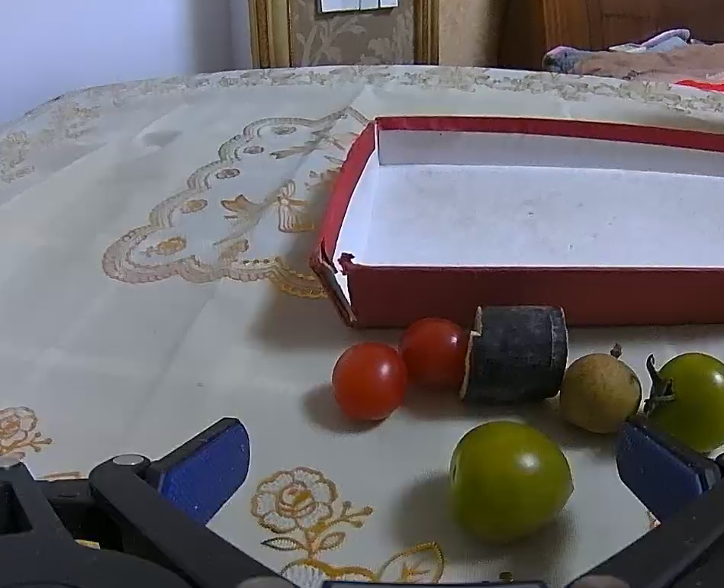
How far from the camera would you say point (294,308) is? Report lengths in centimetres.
Point (294,308) sits about 25 cm away.
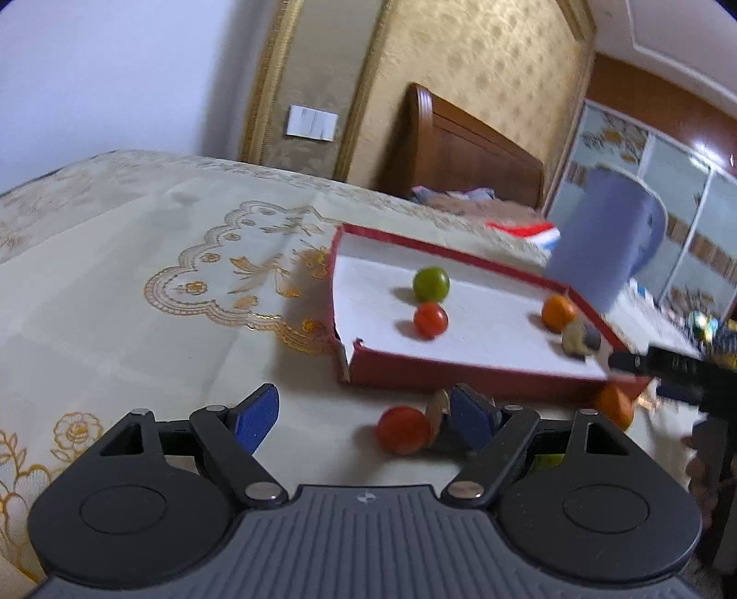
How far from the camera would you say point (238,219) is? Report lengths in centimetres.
Point (238,219) sits about 37 cm away.
